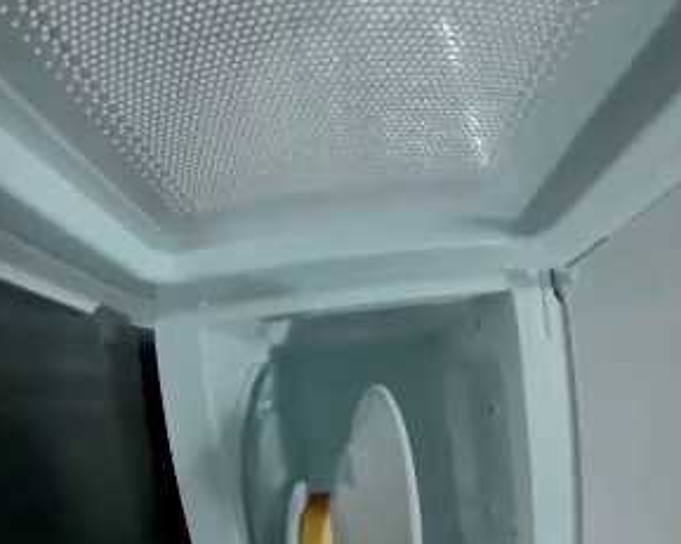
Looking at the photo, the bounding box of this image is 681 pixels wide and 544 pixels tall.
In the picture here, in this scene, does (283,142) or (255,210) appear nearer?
(283,142)

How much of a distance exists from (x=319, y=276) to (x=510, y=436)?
149 mm

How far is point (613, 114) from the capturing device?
0.273 ft

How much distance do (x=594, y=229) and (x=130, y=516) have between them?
0.268m

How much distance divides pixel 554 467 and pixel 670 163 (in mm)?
163

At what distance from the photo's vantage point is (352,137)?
0.107 meters

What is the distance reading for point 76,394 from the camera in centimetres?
15.0

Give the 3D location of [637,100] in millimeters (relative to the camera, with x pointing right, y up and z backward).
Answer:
(72, 51, -76)

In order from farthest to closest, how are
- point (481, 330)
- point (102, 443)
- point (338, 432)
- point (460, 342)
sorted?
1. point (338, 432)
2. point (460, 342)
3. point (481, 330)
4. point (102, 443)

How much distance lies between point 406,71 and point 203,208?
8.0 cm

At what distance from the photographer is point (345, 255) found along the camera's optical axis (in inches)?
5.88

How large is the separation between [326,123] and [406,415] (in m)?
0.380

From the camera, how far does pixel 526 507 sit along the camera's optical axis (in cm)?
15.7

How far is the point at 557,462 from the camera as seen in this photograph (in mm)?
156

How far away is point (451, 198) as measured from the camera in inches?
5.24

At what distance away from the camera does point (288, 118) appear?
99mm

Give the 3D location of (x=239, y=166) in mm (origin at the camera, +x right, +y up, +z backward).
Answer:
(-31, 33, -114)

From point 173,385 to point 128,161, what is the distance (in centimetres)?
12.8

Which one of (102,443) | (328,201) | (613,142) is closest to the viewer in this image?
(613,142)

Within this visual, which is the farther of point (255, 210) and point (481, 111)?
point (255, 210)

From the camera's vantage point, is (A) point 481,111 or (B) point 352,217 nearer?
(A) point 481,111

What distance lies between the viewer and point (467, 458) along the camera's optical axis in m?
0.333

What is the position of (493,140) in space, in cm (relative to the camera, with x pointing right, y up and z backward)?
(4.4, 4.2, -10.5)
